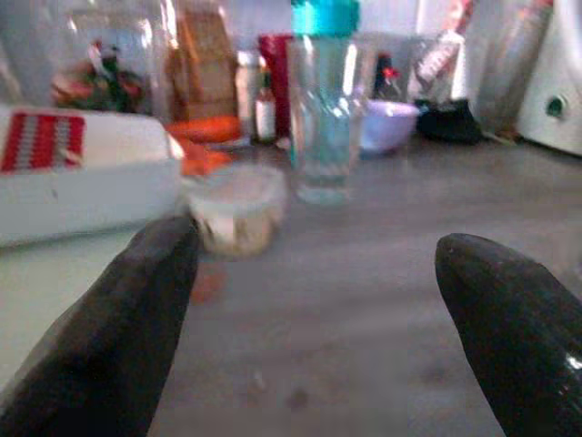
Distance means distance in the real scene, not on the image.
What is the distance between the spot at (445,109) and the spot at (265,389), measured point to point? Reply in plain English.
Just about 54.4 cm.
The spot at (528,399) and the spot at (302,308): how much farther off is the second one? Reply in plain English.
15.7 cm, approximately.
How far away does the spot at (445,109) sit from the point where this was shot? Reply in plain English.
58.4 cm.
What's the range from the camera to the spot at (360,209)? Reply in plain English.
It's 34.8 cm away.
